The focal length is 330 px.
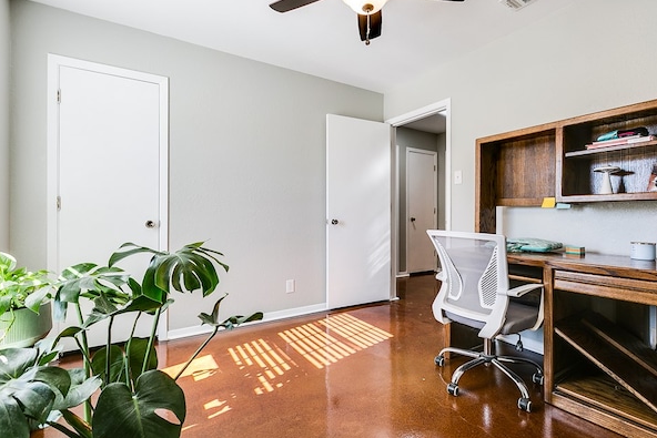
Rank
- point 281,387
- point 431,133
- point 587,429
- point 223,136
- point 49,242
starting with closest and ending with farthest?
1. point 587,429
2. point 281,387
3. point 49,242
4. point 223,136
5. point 431,133

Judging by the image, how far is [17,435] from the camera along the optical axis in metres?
0.63

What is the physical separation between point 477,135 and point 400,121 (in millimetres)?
1102

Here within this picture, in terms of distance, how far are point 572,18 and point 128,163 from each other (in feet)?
11.0

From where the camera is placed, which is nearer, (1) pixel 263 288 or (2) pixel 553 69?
(2) pixel 553 69

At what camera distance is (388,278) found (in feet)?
12.7

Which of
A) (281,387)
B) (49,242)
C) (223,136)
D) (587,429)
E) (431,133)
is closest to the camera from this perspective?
(587,429)

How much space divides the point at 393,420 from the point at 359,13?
209 cm

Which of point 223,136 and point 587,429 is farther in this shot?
point 223,136

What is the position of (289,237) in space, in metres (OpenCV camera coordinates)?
(-0.39, 0.19, 3.33)

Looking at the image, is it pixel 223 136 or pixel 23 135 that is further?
pixel 223 136

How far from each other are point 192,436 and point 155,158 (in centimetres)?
203

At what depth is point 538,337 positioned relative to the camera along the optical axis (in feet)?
8.08

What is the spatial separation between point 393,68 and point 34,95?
2.87m

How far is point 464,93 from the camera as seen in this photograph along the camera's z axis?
2970 millimetres

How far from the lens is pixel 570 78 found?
223 centimetres

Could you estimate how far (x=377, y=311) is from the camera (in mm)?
3527

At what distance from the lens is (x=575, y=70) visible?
2209 millimetres

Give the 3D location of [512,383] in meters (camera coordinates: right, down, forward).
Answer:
(1.13, 1.01, 2.04)

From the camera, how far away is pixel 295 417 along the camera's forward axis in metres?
1.72

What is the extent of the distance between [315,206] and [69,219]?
2.02 meters

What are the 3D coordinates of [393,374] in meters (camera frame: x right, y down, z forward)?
(0.42, 1.01, 2.16)

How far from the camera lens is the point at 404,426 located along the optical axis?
162cm
